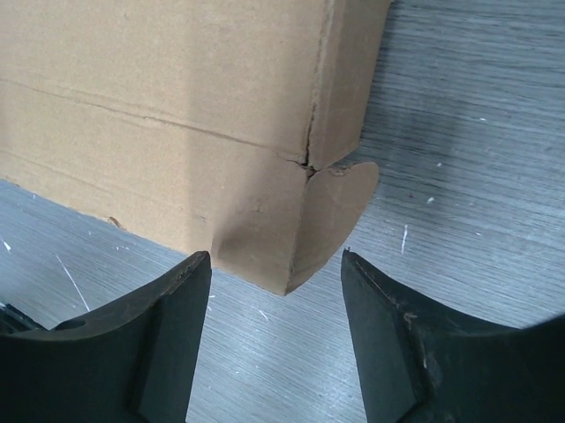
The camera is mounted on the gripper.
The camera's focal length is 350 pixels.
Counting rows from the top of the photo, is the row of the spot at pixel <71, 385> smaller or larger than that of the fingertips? larger
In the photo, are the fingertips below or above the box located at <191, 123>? below
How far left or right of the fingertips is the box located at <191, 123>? left: 0.033 m
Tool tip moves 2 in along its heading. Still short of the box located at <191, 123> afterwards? no
